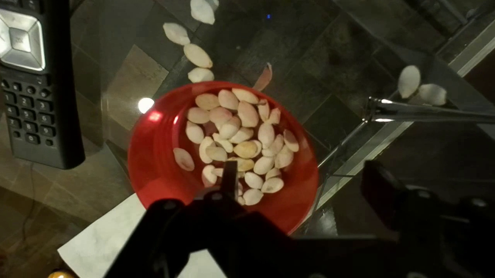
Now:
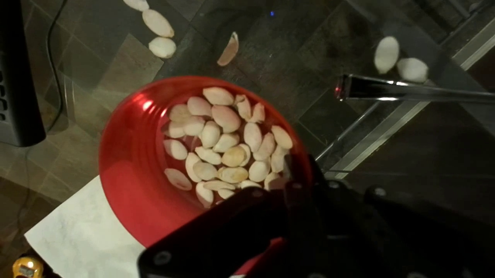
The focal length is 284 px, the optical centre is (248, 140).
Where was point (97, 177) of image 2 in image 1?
[133, 194]
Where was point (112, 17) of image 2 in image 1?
[153, 49]
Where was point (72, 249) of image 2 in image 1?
[105, 263]
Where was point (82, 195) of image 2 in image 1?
[118, 212]
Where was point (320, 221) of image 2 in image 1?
on the gripper
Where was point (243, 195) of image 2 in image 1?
on the gripper
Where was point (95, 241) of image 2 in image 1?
hidden
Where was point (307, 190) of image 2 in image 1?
on the gripper
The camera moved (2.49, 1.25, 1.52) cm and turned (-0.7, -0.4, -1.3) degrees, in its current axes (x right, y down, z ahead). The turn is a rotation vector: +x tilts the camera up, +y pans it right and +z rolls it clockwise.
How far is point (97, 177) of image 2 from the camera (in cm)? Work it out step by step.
In image 1: (133, 194)
Lens distortion: small
Corrected for the turn = (133, 194) rotated by (0.7, 0.4, 1.3) degrees = (134, 188)
Disparity in x = 134 - 97 = 37 px
Pixels from centre = 134 - 248 = -114 px
Depth = (focal length × move right - pixels from centre × move ahead) / disparity = (284 × 2.49 - (-114) × 1.52) / 37 = (707.16 - (-173.28)) / 37 = 880.44 / 37 = 23.8 cm
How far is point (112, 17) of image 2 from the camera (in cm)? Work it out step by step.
In image 1: (153, 49)
Lens distortion: small
Corrected for the turn = (153, 49) rotated by (0.7, 0.4, 1.3) degrees = (157, 43)
Disparity in x = 157 - 112 = 45 px
Pixels from centre = 157 - 248 = -91 px
Depth = (focal length × move right - pixels from centre × move ahead) / disparity = (284 × 2.49 - (-91) × 1.52) / 45 = (707.16 - (-138.32)) / 45 = 845.48 / 45 = 18.8 cm
